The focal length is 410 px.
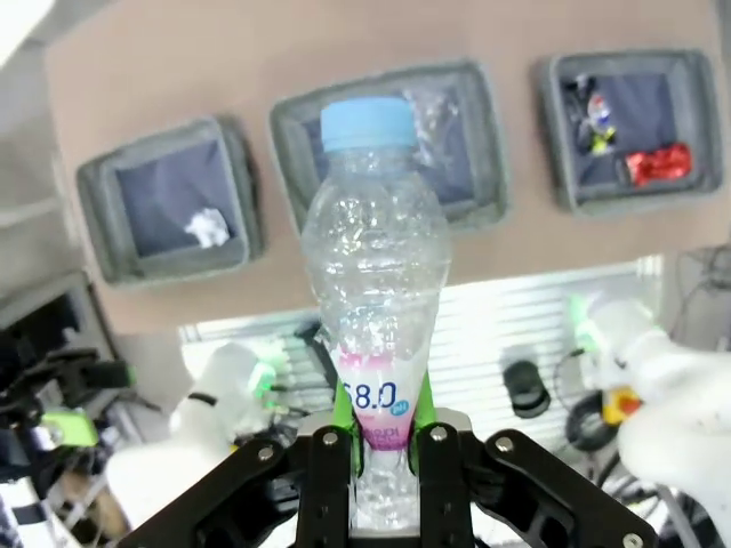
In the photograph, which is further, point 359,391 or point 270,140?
point 270,140

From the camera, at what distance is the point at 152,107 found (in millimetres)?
576

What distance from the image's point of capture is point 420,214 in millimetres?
106

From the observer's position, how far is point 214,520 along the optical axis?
82 mm

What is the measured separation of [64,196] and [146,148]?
1464 mm

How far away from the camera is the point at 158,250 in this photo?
25.86 inches

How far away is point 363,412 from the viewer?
113 mm

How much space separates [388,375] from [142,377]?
6.938 ft

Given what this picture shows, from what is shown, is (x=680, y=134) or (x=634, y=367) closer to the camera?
(x=680, y=134)

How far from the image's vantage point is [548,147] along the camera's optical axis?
540 millimetres

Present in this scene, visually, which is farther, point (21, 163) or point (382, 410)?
point (21, 163)

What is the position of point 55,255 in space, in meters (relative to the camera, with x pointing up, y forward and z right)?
(0.156, 1.655, -1.513)

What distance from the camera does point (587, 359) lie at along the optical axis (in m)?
0.77

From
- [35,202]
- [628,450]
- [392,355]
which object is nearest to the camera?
[392,355]

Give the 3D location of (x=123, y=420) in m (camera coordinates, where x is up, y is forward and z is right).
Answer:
(-0.727, 1.934, -1.303)

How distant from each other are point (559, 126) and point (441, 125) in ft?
0.54

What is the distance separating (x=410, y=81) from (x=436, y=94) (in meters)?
0.04

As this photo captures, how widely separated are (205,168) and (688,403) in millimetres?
778

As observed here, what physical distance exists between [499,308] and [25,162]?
2.22 metres

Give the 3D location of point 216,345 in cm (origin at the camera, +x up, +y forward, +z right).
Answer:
(-12.9, 87.8, -32.4)

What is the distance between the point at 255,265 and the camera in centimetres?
65.4

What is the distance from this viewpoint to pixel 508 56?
0.50 m

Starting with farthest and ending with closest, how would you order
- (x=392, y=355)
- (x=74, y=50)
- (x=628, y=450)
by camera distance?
(x=74, y=50) > (x=628, y=450) > (x=392, y=355)
